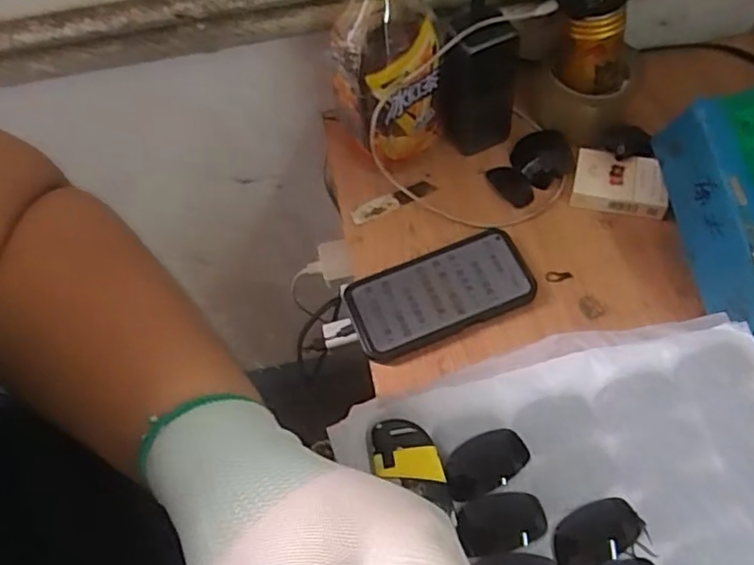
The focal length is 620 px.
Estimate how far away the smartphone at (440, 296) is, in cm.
56.2
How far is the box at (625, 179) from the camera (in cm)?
60.2
